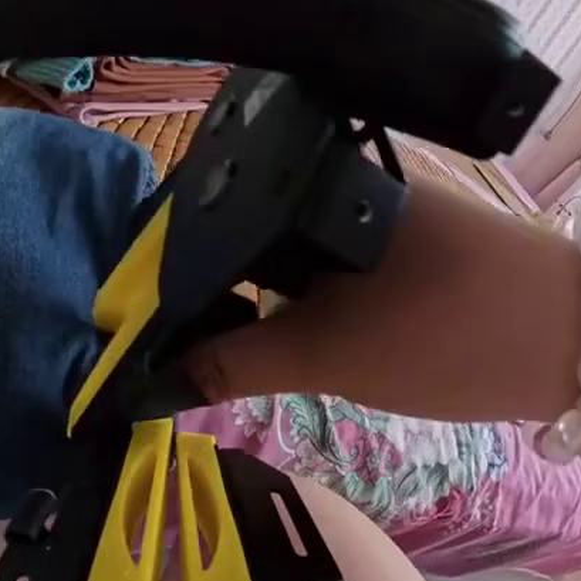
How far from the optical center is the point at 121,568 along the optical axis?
0.057m

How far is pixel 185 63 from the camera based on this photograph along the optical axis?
1.669 feet

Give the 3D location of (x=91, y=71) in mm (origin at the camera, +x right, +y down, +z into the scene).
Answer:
(-202, -268, 405)

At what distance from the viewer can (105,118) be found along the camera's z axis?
1.555 ft

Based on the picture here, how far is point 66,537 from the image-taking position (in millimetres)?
61

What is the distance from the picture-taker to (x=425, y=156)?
122.8 centimetres

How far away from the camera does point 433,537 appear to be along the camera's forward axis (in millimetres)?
373

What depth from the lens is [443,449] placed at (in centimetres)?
36.8

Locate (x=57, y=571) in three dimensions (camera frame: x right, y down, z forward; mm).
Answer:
(-42, 51, 52)

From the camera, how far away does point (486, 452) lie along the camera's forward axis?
0.404 m

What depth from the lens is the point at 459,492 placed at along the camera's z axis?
366 mm

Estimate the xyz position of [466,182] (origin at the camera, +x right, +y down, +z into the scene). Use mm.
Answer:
(586, -378, 1316)
